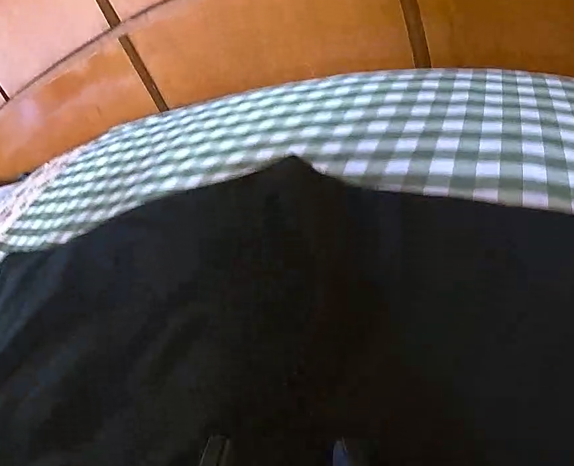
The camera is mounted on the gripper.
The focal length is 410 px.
Q: i need the depth for the green checked sheet @ (516,129)
Roughly is fine. Tell me briefly.
A: 25 centimeters or so.
Q: ok so point (479,460) and point (572,315), which one is further away from the camera in this shot
Tell me briefly.
A: It would be point (572,315).
Q: From the black pants @ (350,328), how far is the green checked sheet @ (516,129)? Roughly is fine. Tell me briefly.
A: It's about 20 centimeters.
Q: The black pants @ (350,328) is it farther from camera than point (78,302)? Yes or no?
A: No
Q: How far away does point (479,339) sit from the point where this was shot? Roughly is fine. Tell me briefly.
A: Roughly 14 centimeters from the viewpoint.
Q: If you measured from the camera, would point (434,428) or point (549,183) be closer? Tell me briefly.
A: Point (434,428), I think.
